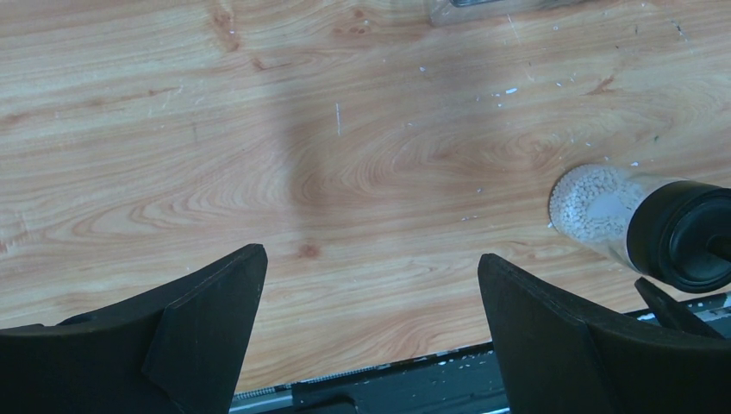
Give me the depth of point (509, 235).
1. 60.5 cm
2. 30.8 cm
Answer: 2
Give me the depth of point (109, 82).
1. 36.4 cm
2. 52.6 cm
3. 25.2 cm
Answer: 3
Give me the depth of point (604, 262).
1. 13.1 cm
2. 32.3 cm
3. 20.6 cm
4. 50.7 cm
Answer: 2
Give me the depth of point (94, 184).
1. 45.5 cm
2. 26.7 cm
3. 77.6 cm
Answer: 2
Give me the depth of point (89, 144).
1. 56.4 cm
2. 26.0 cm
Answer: 2
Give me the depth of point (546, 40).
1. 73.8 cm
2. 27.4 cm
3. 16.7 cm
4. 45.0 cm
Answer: 2
